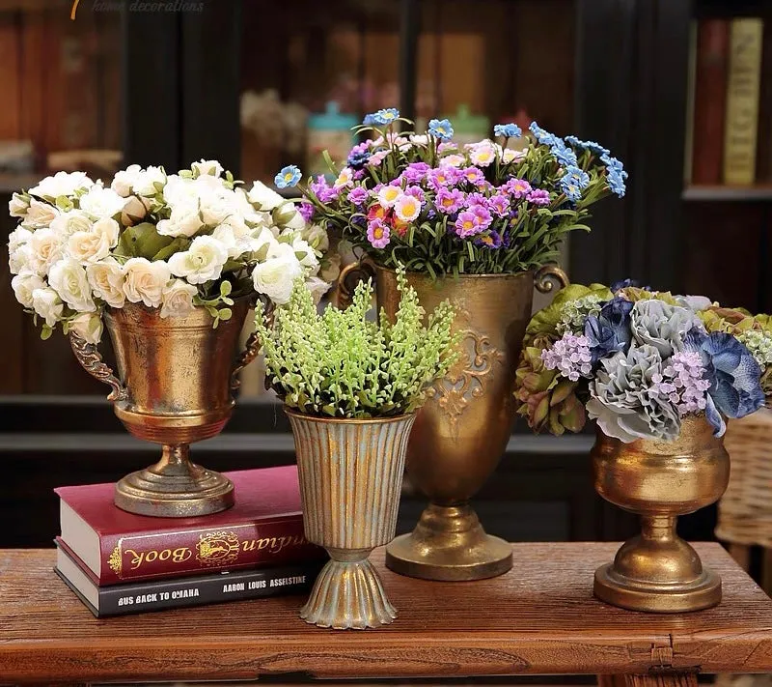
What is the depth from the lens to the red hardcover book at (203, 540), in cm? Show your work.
Edges: (57, 539), (301, 515)
Actual size parallel to the image plane ≈ 24.0 cm
Size in the image = √((301 - 57)² + (539 - 515)²) = 245 px
Focal length ≈ 2590 px
Depth = focal length · actual size / size in the image = 2590 · 24.0 / 245 = 253.7 cm
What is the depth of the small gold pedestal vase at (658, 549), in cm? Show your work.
Edges: (688, 417), (687, 612)
Actual size parallel to the image plane ≈ 18.9 cm
Size in the image = √((688 - 687)² + (612 - 417)²) = 195 px
Depth = focal length · actual size / size in the image = 2590 · 18.9 / 195 = 251.0 cm
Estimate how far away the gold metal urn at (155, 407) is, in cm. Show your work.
Edges: (157, 310), (157, 517)
Actual size parallel to the image plane ≈ 20.3 cm
Size in the image = 517 - 310 = 207 px
Depth = focal length · actual size / size in the image = 2590 · 20.3 / 207 = 254.0 cm
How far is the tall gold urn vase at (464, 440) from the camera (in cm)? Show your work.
Edges: (450, 276), (450, 582)
Actual size parallel to the image plane ≈ 30.7 cm
Size in the image = 582 - 276 = 306 px
Depth = focal length · actual size / size in the image = 2590 · 30.7 / 306 = 259.8 cm
